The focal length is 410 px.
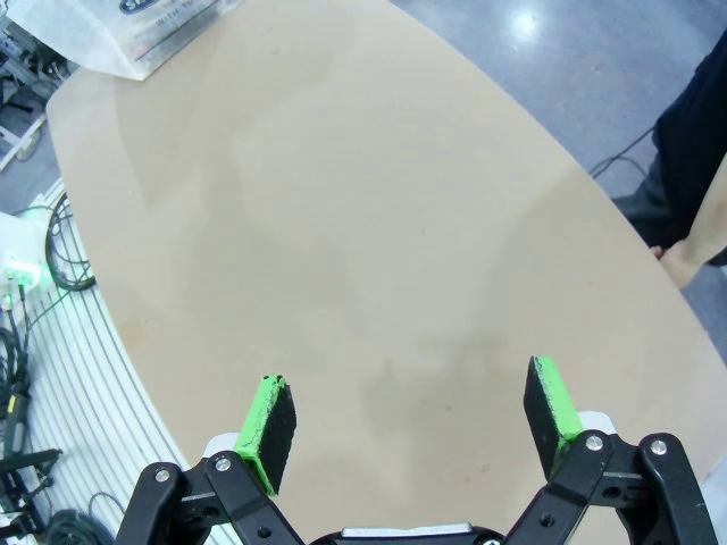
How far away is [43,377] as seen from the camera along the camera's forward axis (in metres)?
0.545

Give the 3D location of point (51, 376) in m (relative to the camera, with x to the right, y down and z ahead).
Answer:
(-0.504, 0.151, 0.541)

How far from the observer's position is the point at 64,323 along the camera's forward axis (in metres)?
0.559

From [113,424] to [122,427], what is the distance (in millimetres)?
19

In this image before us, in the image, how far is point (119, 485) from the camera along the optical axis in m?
0.471

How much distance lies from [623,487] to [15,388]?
0.806 meters

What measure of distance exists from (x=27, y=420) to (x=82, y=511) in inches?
7.86

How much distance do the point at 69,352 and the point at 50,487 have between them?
0.799 feet

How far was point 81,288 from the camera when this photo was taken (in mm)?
561

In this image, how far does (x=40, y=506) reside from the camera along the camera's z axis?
0.487m

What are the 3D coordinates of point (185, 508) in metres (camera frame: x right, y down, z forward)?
(-0.039, 0.051, 0.079)

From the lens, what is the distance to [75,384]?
0.526m

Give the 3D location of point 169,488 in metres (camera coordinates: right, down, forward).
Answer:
(-0.041, 0.044, 0.076)

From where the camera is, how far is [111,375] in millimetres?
514

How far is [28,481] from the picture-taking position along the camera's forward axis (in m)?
0.499

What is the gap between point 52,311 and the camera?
0.572m
